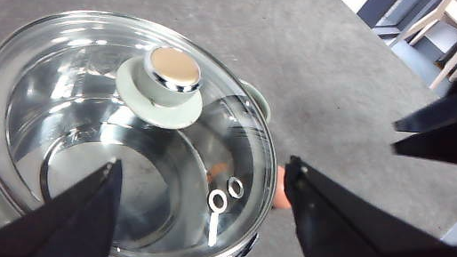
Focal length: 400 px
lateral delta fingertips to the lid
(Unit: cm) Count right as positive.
-11.7
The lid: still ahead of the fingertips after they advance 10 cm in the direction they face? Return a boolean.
true
